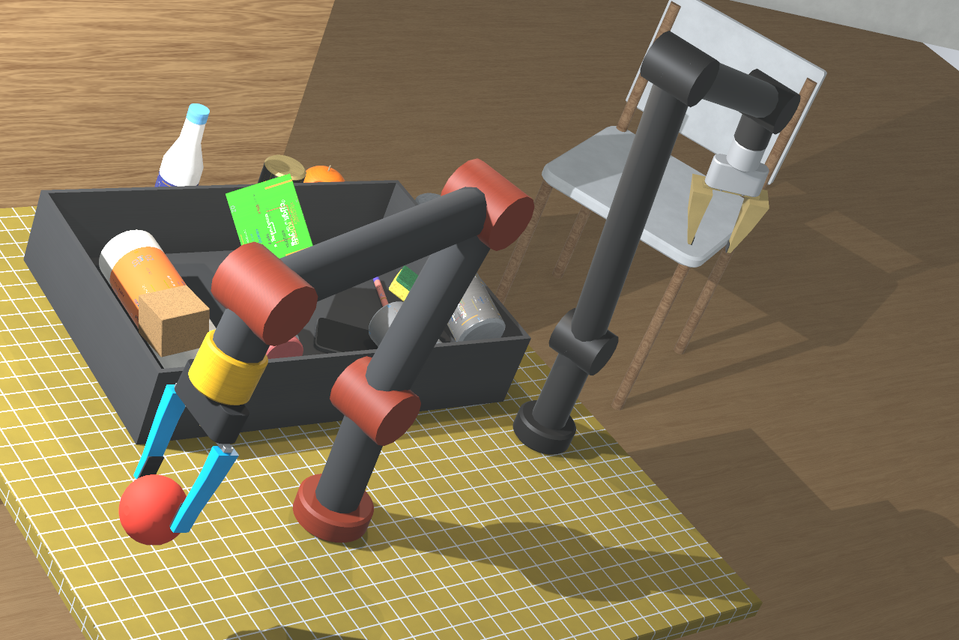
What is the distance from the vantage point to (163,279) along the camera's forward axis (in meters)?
2.625

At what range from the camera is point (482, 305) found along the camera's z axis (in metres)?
2.733

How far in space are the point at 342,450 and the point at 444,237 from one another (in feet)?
1.151

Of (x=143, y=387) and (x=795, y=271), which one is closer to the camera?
(x=143, y=387)

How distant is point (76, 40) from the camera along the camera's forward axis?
304.2cm

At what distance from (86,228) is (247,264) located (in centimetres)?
78.8

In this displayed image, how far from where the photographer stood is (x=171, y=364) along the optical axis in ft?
8.380

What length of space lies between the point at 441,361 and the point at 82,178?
0.874m

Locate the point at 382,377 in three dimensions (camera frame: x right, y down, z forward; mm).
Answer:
(-118, 70, 2335)

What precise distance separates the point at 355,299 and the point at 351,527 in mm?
562

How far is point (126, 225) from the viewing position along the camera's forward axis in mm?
2760

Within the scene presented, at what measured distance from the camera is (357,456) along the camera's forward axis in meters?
2.389

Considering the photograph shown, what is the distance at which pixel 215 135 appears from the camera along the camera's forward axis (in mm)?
3343

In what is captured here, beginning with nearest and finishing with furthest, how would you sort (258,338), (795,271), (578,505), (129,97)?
1. (258,338)
2. (578,505)
3. (129,97)
4. (795,271)

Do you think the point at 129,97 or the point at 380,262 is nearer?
the point at 380,262

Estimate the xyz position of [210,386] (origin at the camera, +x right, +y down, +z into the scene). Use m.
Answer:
(-0.286, 0.071, 2.038)

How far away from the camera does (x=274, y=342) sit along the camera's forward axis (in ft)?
6.629

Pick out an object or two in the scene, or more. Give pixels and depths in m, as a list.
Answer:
- box [173,320]: 2.466 m
